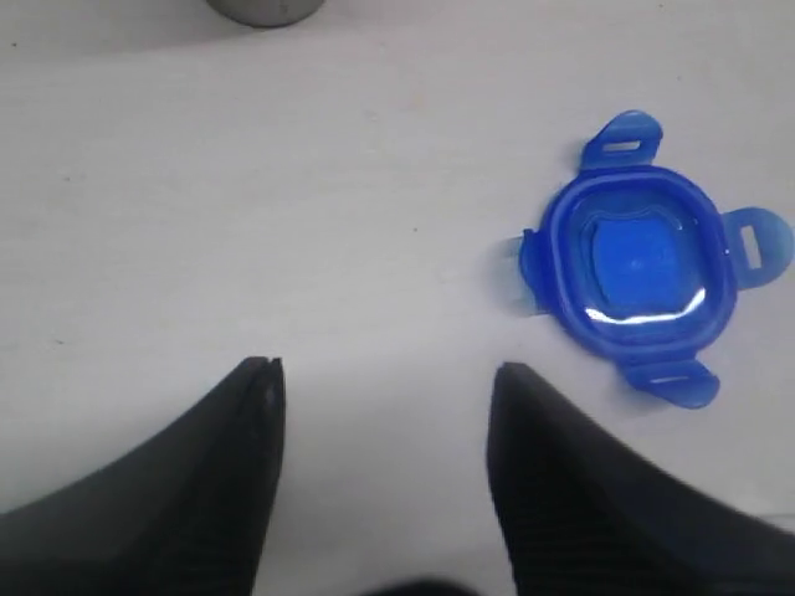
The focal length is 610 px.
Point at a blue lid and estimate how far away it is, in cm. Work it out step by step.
Location: (634, 257)
Edges: (562, 189), (728, 319)
Apparent span = √((728 − 562)² + (319 − 189)²) = 211 px
Actual span ≈ 8.6 cm
Depth = focal length × actual span / apparent span = 610 × 8.6 / 211 = 24.9 cm
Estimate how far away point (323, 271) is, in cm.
24.1
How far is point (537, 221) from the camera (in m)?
0.26
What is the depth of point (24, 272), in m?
0.23
